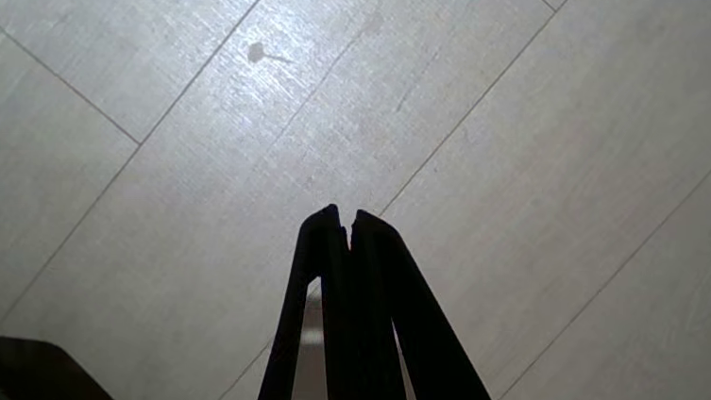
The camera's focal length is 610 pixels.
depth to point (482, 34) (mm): 535
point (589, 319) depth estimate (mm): 562
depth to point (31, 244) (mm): 510
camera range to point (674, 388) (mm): 577
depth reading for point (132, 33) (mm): 507
